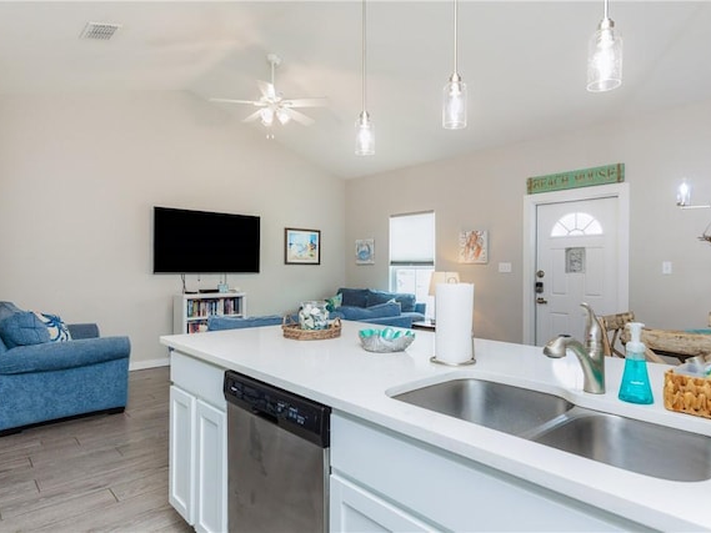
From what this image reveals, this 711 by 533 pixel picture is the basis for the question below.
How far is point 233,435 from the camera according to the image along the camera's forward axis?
5.31 ft

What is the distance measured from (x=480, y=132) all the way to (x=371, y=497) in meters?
4.76

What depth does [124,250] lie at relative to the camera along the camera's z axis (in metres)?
5.34

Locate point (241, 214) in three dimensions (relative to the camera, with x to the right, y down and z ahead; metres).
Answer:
(-1.60, -0.74, 6.31)

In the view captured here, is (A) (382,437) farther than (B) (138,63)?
No

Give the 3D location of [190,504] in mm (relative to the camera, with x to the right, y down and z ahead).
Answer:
(-706, 1024, 1927)

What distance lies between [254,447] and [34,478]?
2053mm

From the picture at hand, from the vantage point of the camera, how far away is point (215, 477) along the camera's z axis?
69.0 inches

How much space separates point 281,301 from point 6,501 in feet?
14.6

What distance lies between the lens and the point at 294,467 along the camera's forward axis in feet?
4.40

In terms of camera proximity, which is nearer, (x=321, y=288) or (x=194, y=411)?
(x=194, y=411)

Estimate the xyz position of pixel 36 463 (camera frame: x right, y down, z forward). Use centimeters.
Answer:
(-202, 125, 287)

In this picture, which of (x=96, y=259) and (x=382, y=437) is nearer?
(x=382, y=437)

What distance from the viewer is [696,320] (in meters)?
3.90

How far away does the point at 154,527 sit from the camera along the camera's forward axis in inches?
85.3

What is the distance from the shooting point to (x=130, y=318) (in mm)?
5376

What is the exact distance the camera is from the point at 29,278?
473cm

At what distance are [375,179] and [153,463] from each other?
16.9ft

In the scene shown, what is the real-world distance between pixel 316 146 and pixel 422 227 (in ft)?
6.42

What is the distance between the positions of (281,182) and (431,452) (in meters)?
6.16

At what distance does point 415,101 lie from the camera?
478 centimetres

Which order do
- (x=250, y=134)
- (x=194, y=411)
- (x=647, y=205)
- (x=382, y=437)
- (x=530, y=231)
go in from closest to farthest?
(x=382, y=437) < (x=194, y=411) < (x=647, y=205) < (x=530, y=231) < (x=250, y=134)

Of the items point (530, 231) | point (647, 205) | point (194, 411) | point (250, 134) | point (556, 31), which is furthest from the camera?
point (250, 134)
